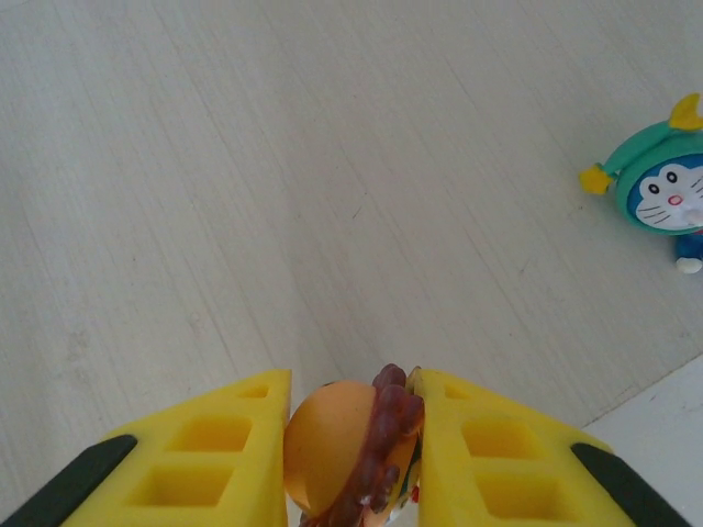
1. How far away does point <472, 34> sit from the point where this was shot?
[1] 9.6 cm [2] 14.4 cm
[2] 14.4 cm
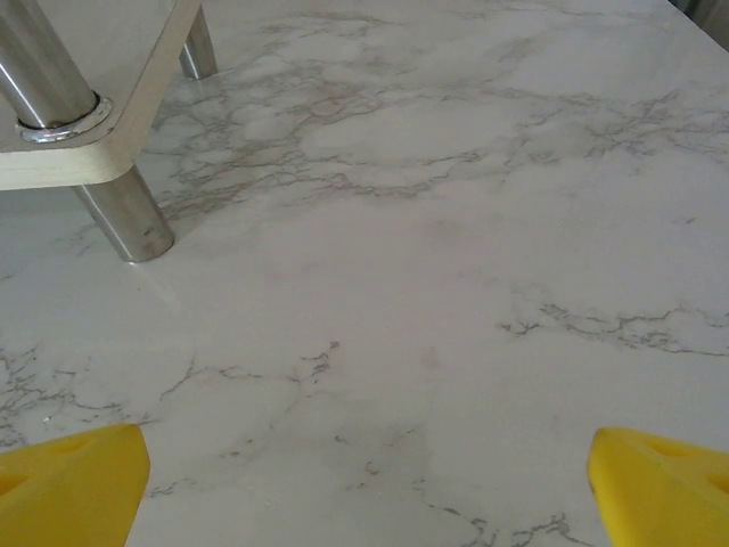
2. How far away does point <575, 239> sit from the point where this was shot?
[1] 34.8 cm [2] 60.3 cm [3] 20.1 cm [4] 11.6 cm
[3] 20.1 cm
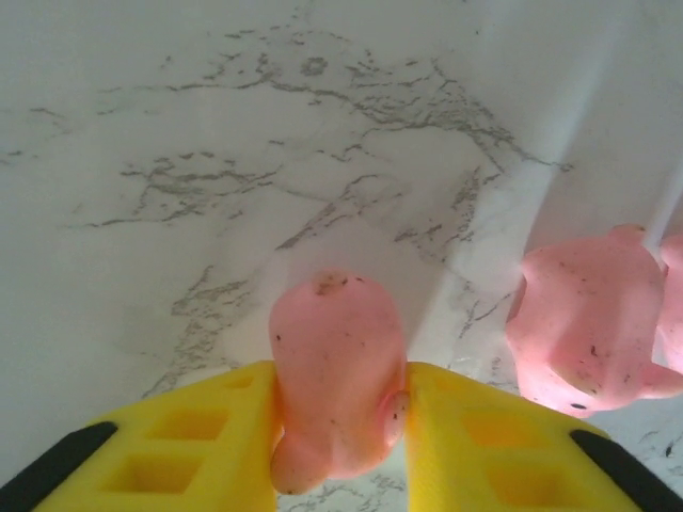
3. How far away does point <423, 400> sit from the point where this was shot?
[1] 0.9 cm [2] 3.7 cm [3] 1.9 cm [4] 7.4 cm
[4] 7.4 cm
